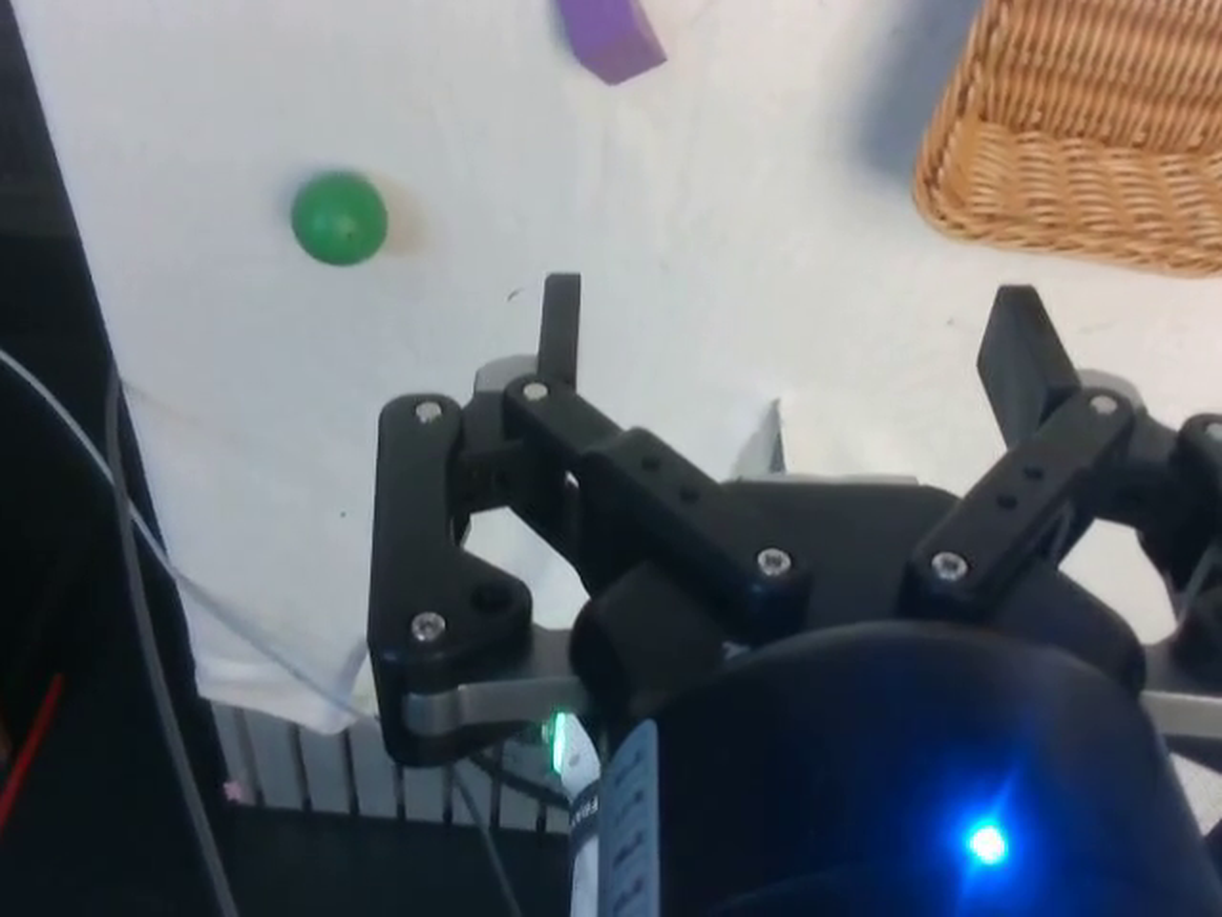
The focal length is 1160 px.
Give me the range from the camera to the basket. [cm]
51.5 cm.

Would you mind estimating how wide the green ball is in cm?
4.4 cm.

